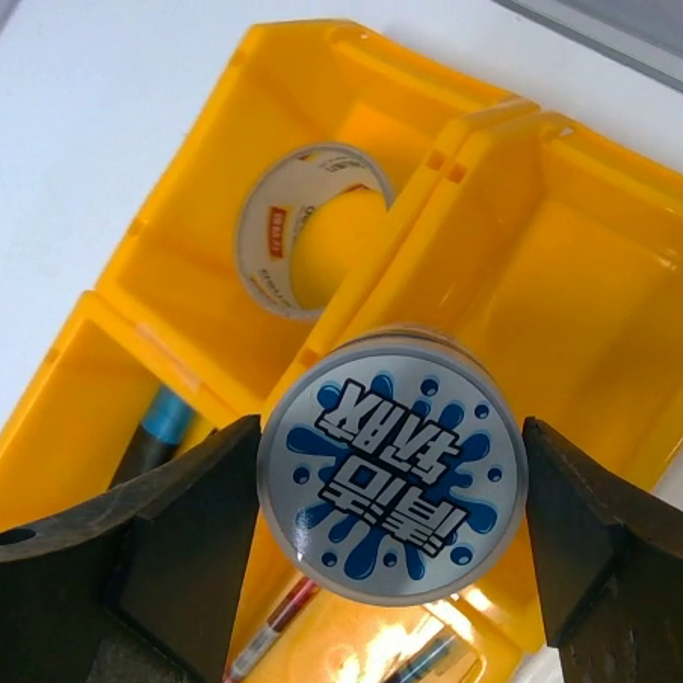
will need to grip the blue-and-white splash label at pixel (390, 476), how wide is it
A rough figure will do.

6 cm

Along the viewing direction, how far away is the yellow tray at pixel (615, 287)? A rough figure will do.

26 cm

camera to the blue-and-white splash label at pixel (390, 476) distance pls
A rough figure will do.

13 cm

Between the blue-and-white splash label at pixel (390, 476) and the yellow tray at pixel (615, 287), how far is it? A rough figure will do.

17 cm

